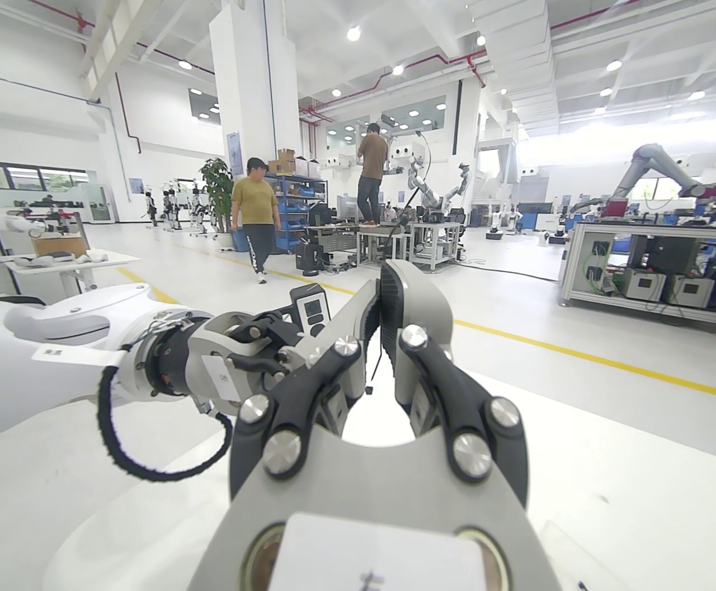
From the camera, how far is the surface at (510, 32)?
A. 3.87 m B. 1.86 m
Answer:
A
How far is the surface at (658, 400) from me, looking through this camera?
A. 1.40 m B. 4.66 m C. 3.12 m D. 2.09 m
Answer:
A
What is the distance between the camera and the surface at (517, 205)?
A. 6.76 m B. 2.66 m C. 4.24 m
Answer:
A
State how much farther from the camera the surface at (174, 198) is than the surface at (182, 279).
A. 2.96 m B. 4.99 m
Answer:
A
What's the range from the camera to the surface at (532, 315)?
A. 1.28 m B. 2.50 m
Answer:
B
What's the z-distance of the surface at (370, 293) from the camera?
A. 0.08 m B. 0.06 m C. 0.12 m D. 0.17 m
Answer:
C
